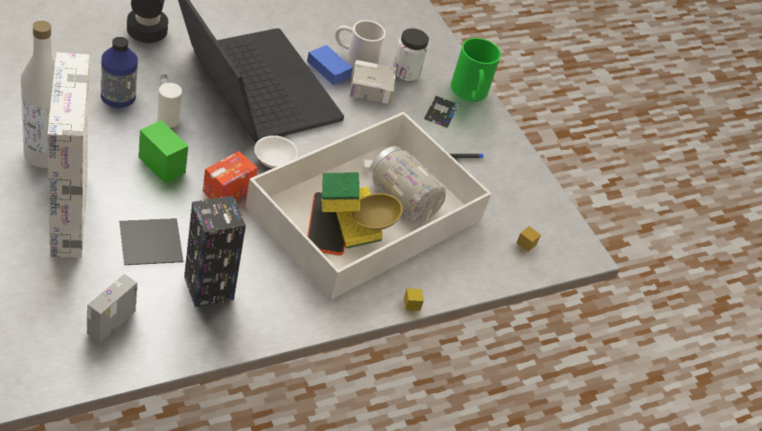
Q1. How far away from the viewer does the bowl at [378, 211] sit?
A1. roughly 2.17 metres

Q2. How far into the scene is the spot at pixel [660, 396], counting from the camera?
A2. roughly 3.16 metres

Q3. Can you tell how far the box at [330, 65] is from the camera?
A3. roughly 2.48 metres

Q4. I want to know how far the spot at pixel [271, 150] is from the bowl at [378, 211].
A4. roughly 0.28 metres

Q5. Which is farther from the spot the photo was taken from, the spot at pixel [271, 150] or the spot at pixel [704, 163]?
A5. the spot at pixel [704, 163]

